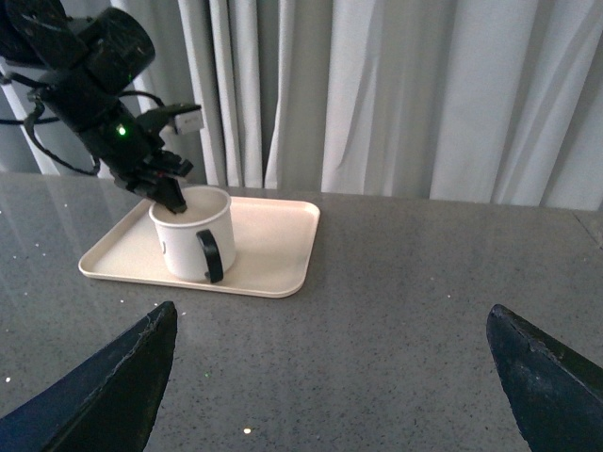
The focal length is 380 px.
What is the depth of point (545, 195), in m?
0.615
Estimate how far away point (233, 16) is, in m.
0.545
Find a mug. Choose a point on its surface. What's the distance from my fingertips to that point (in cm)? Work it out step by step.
Where the fingertips would meet: at (331, 314), depth ≈ 10.0 cm
Mug: at (195, 237), depth ≈ 42.3 cm
Forward = object depth - fingertip depth = 42.3 - 10.0 = 32.3 cm
Right of the fingertips ≈ -12.8 cm
Down from the fingertips ≈ -1.4 cm
Straight-line distance = sqrt(forward^2 + right^2 + down^2) = sqrt(32.3^2 + (-12.8)^2 + (-1.4)^2) = 34.8 cm
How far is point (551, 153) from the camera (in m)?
0.556
